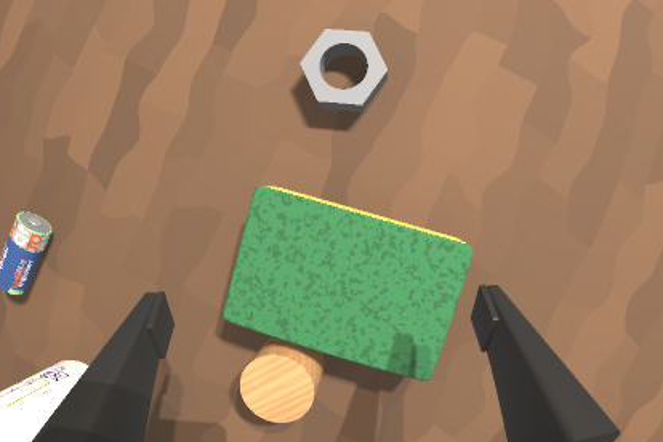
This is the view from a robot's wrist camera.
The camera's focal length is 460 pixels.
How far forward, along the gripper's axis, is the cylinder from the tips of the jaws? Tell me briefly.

Roughly 2.4 centimetres.

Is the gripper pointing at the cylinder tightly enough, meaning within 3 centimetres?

No.

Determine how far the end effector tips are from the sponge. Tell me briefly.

6.0 centimetres away.

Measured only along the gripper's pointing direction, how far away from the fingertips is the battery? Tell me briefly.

About 8.7 centimetres, forward only.

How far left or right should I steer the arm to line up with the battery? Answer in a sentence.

It's 18.7 centimetres left.

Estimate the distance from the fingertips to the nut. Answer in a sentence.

That's about 14.1 centimetres.

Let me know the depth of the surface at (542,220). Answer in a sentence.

The depth is 23.1 centimetres.

